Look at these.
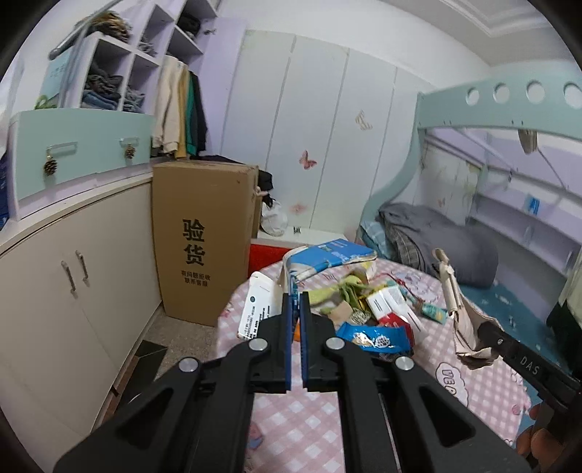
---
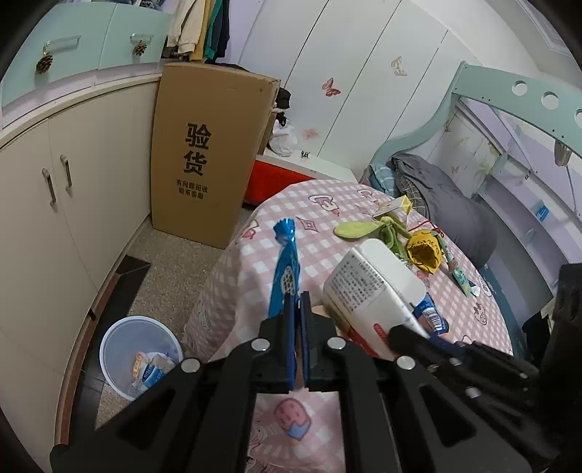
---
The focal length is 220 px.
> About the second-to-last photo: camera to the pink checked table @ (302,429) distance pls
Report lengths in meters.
0.16 m
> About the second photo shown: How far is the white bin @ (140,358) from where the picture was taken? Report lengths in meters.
0.55 m
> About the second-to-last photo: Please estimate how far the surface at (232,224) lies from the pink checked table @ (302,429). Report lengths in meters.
0.83 m
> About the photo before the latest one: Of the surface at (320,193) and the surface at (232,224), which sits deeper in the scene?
the surface at (320,193)
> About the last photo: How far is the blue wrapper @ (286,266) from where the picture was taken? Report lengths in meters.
0.14 m
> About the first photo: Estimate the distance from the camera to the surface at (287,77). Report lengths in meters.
1.24 m
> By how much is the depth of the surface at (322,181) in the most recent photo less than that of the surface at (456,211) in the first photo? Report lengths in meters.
1.26 m
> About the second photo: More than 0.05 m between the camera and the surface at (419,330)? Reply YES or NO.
YES
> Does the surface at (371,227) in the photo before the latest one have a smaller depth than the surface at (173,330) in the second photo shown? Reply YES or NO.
NO
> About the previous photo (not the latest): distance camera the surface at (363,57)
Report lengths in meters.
1.17 m
